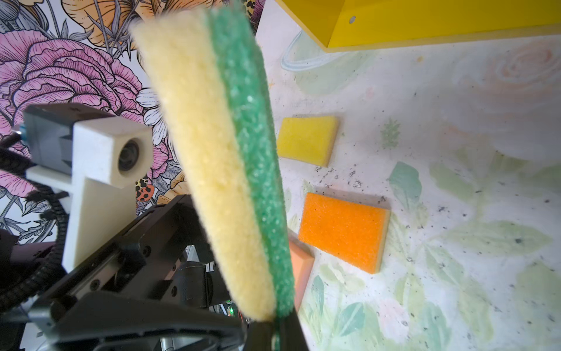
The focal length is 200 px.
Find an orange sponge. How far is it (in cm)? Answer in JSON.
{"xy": [343, 227], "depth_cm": 24.9}
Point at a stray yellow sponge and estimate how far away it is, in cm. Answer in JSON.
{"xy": [306, 134], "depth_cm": 31.9}
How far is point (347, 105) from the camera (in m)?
0.29
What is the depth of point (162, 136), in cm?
54.1
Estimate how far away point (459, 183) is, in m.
0.19
